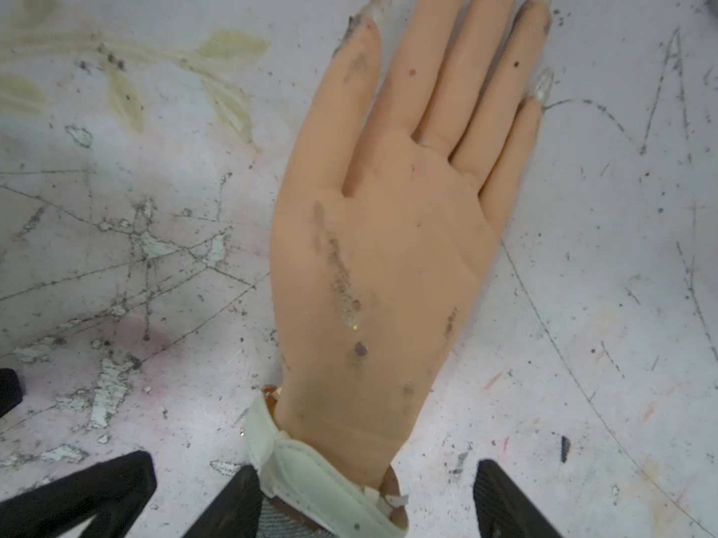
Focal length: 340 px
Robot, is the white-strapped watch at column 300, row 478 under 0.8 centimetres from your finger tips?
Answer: No
